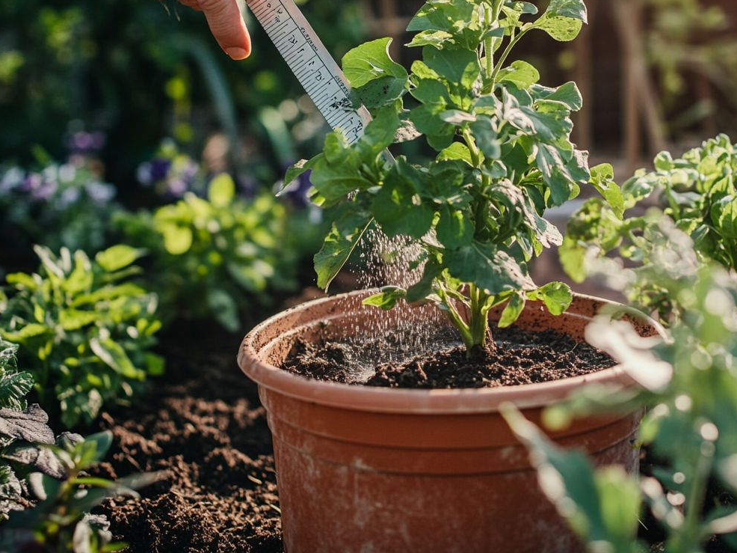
The actual distance between the terracotta plastic pot seen at (415, 446) and the leafy green plant in garden seen at (467, 159) is close to 21.5 centimetres.
The actual distance between the pot rim seen at (413, 397) and pixel (454, 49) is close to 24.7 centimetres.
The actual distance between pixel (91, 355) and pixel (75, 407) is close to 6.7 centimetres.
Judging by eye, the leafy green plant in garden seen at (467, 159) is 95.4 centimetres from the camera.
